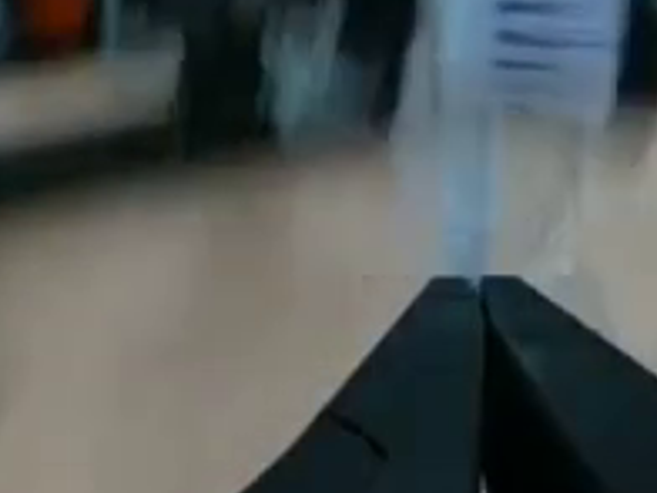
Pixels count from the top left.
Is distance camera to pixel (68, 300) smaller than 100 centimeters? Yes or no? yes
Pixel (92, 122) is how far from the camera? Maybe 0.659 meters.
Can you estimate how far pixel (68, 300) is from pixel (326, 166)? That's roughly 0.161 meters.
